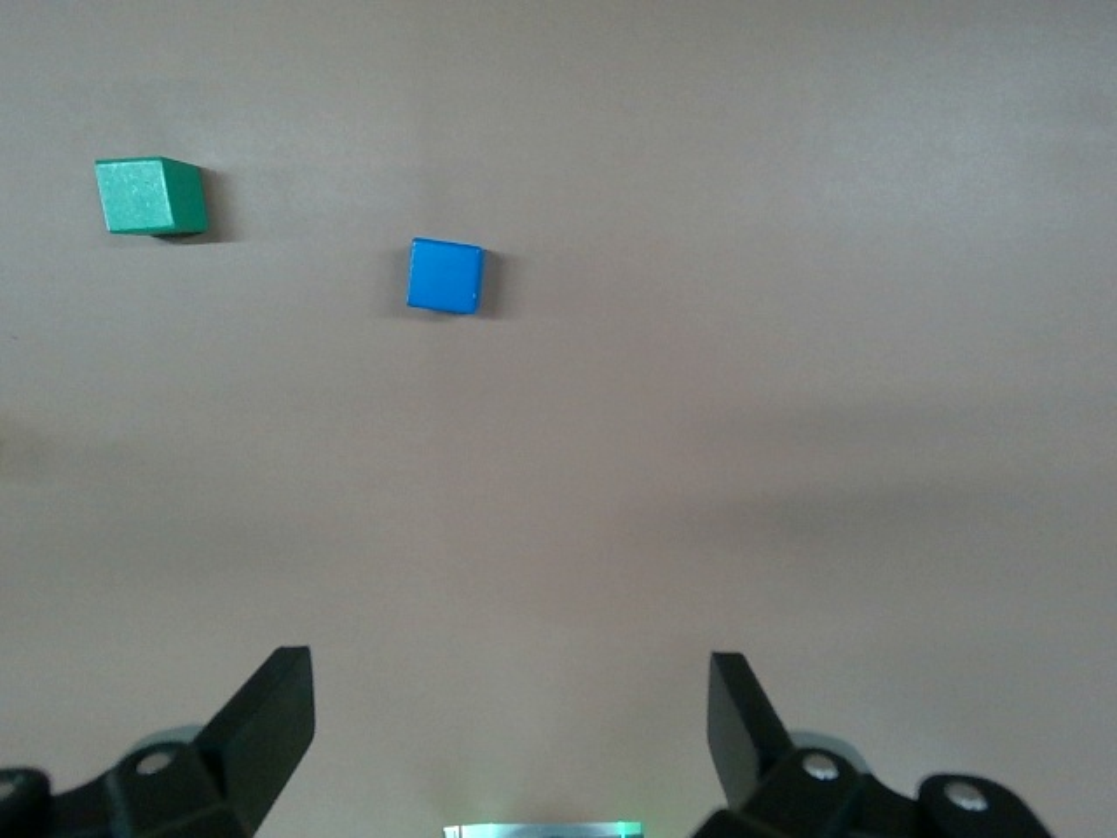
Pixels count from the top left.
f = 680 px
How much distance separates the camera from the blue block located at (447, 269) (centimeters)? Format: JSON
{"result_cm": 49.6}
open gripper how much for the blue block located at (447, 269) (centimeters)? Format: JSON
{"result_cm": 5.2}
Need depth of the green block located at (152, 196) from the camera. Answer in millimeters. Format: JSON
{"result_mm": 490}
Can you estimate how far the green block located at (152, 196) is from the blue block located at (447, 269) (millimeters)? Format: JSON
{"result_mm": 223}
